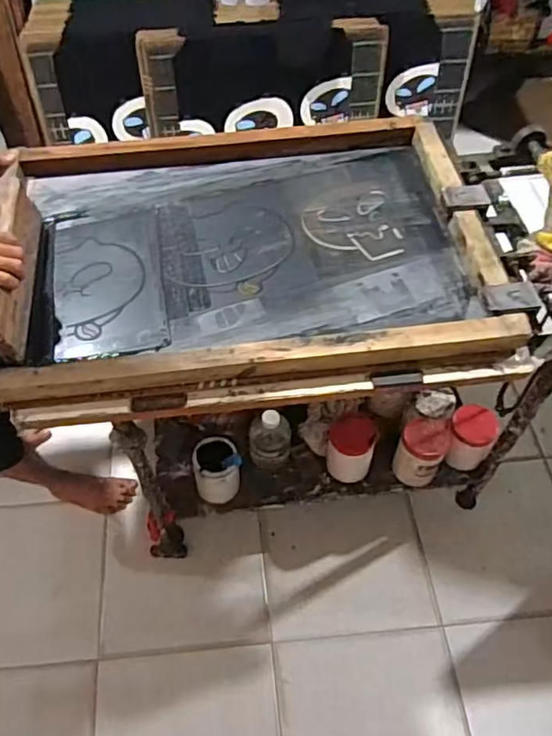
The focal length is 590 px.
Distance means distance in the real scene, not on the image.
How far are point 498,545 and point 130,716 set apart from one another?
38.39 inches

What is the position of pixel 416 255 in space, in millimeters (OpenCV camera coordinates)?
(250, -200, 1055)

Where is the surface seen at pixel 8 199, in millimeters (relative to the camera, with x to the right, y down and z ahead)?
(-440, -277, 946)

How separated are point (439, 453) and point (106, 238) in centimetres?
82.9

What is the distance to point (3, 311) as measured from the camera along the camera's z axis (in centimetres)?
85.4

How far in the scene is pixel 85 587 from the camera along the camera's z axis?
143.8cm

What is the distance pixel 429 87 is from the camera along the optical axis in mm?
2173

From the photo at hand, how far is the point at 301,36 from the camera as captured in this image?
1978mm

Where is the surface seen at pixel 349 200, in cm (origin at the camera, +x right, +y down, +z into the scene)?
(14.0, -32.3, 113.5)

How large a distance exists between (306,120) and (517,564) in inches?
62.83

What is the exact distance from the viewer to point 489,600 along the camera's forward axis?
1457mm

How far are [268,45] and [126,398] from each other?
1.620 metres

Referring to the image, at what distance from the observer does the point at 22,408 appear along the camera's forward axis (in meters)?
0.864

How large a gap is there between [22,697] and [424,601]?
0.952 metres

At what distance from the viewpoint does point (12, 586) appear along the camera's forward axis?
144.5 cm

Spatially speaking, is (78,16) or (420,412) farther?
(78,16)

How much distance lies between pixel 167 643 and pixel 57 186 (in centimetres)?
105.2

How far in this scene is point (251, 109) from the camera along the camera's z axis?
6.885 feet

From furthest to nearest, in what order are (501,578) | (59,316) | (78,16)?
(78,16) → (501,578) → (59,316)

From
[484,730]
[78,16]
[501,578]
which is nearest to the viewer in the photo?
[484,730]

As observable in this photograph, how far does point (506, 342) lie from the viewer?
91.1cm

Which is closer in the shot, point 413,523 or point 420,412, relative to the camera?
point 420,412

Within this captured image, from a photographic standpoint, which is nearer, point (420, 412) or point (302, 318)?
point (302, 318)
